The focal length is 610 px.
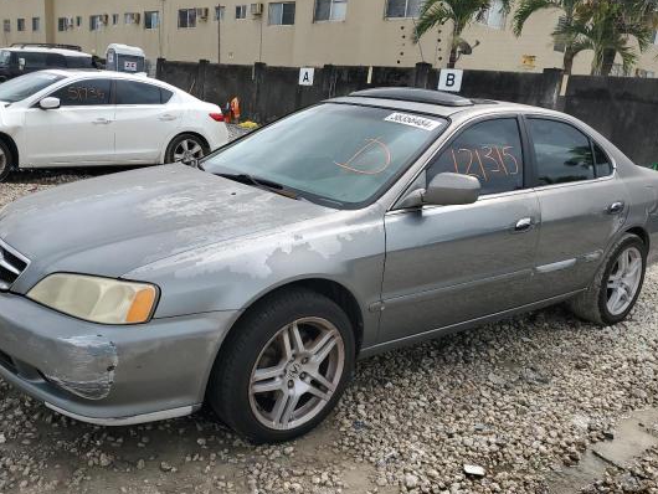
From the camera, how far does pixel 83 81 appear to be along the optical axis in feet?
26.3

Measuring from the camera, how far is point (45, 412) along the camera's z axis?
114 inches

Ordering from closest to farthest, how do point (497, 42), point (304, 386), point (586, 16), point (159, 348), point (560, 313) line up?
point (159, 348) < point (304, 386) < point (560, 313) < point (586, 16) < point (497, 42)

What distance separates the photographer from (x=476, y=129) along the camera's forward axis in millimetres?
3556

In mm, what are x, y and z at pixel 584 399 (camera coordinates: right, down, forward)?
(1489, 888, 3550)

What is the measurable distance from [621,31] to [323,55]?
11783 mm

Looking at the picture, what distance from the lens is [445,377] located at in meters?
3.64

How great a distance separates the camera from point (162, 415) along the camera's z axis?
2.46 m

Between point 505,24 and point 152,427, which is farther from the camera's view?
point 505,24

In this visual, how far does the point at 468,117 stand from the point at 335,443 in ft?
6.42

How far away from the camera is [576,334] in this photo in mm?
4467

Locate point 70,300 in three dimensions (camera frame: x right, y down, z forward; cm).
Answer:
(-100, 21, 238)

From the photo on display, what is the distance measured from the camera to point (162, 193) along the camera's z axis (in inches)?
125

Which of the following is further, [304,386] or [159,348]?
[304,386]

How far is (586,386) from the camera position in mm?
3699

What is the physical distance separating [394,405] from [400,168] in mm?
1265

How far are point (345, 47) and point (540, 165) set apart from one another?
1958 centimetres

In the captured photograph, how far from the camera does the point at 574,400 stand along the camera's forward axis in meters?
3.52

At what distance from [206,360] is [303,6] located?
2312 cm

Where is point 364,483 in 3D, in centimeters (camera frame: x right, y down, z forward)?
(15, 103, 266)

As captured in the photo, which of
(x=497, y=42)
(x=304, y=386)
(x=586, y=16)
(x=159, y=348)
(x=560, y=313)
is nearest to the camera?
(x=159, y=348)

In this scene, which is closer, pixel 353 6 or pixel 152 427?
pixel 152 427

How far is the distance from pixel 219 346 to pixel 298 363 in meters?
0.46
